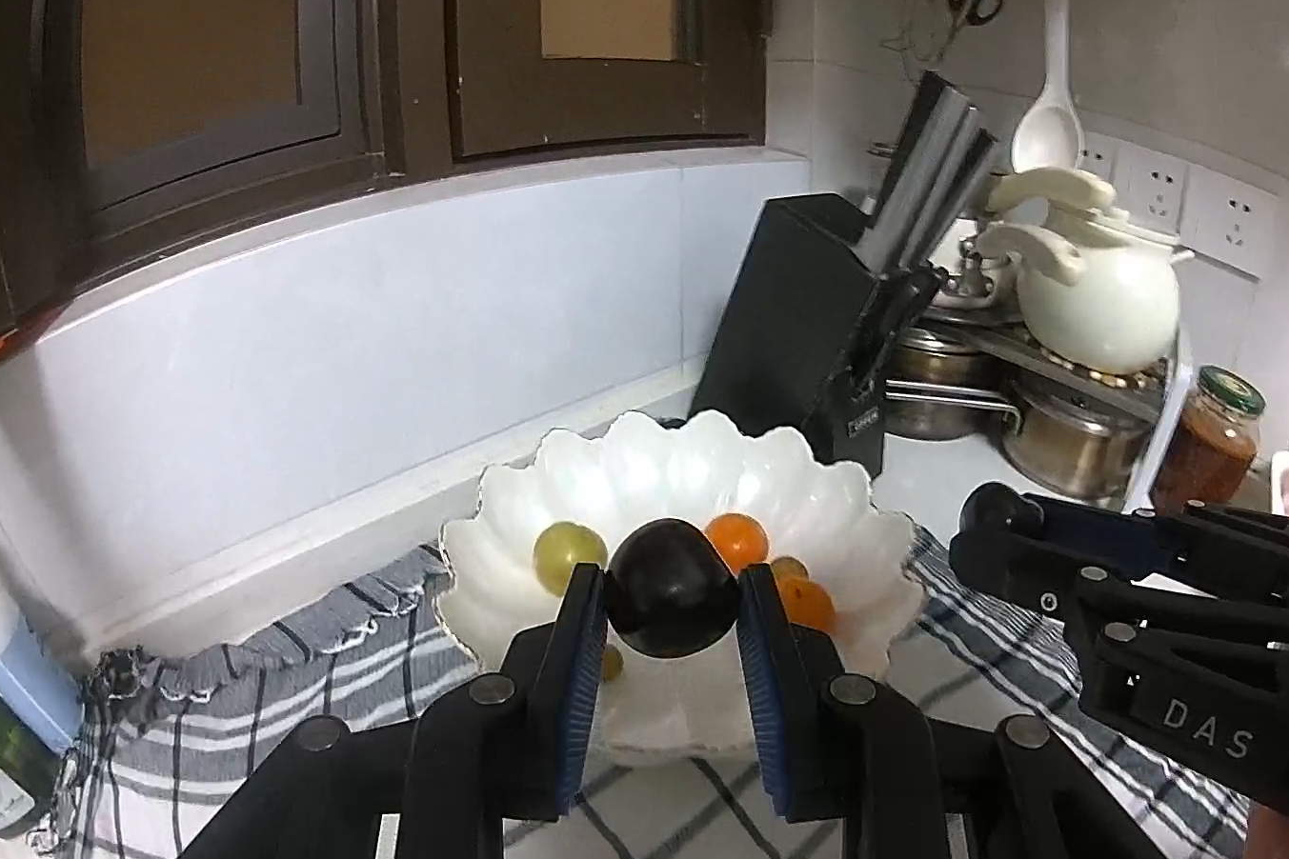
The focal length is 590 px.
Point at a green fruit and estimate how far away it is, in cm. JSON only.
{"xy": [563, 542], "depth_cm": 35.5}
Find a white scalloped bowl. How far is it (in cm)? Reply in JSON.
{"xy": [637, 473], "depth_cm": 44.0}
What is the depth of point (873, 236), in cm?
33.4
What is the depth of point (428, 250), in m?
0.349
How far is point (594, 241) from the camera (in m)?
0.435
